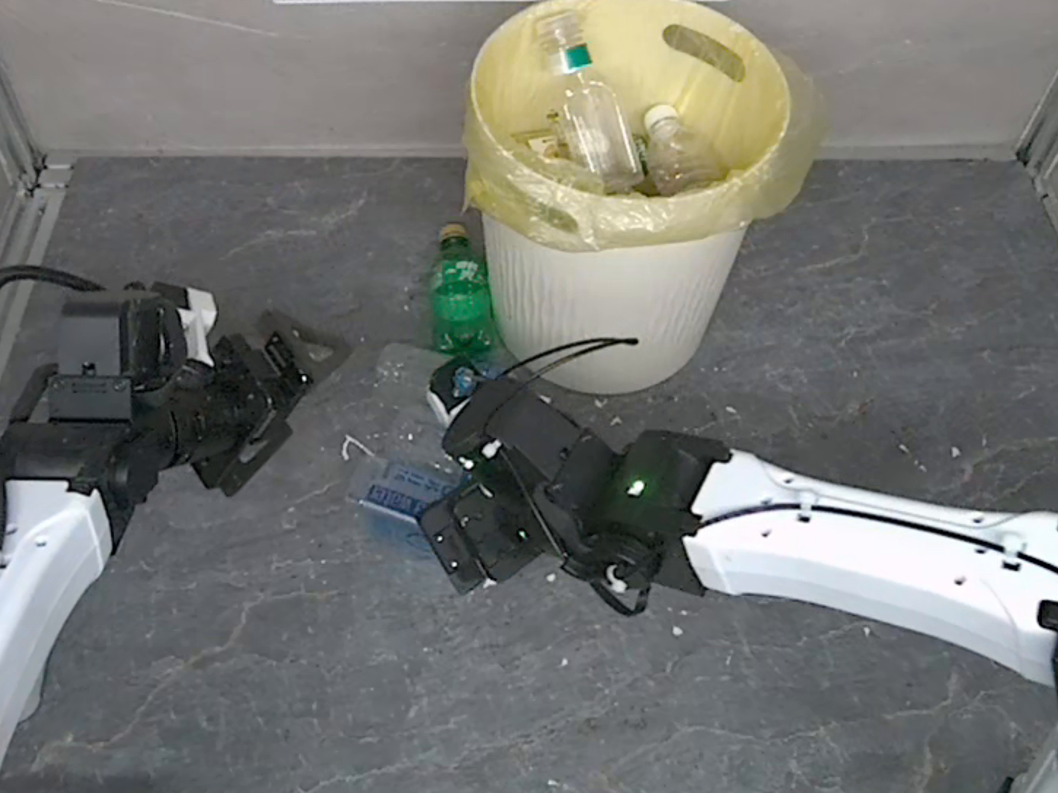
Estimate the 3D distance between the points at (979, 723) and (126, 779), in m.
0.67
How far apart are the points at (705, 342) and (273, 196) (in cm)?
50.2
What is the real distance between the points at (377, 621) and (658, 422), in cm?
32.2
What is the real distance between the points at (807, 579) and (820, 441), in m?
0.49
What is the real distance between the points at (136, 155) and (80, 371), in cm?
65.1
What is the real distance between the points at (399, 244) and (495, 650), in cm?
44.5
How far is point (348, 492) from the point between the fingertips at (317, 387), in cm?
13.3
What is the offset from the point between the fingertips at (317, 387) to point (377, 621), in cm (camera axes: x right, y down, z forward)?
4.0, 20.4, 6.3
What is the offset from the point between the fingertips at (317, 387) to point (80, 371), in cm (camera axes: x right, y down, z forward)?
-11.2, -3.4, -19.0
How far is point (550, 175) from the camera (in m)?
0.80
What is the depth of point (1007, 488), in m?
0.97
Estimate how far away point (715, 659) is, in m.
0.87
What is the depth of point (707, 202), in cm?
79.2
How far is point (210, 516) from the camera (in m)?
0.95
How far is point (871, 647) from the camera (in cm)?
87.8
